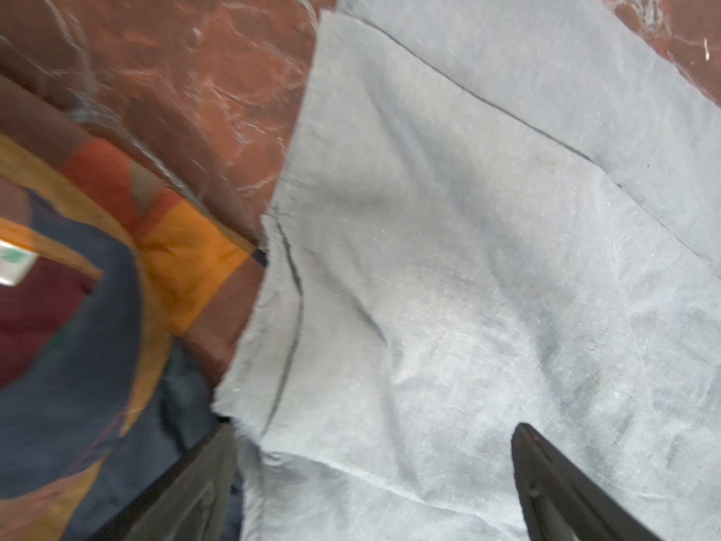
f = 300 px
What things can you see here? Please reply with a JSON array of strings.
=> ["pale grey cloth", "multicoloured checked fabric", "reddish-brown marbled surface", "dark gripper fingers"]
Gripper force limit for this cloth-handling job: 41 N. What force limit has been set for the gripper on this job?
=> The gripper force limit is set to 41 N.
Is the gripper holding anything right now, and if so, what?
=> Nothing held between the fingers
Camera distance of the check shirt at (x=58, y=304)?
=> Roughly 4.7 inches
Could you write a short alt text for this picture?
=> A robot gripper hovers over a rumpled pale cloth beside a multicoloured checked fabric on a reddish-brown marbled surface.
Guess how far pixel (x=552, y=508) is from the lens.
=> Roughly 2.8 inches
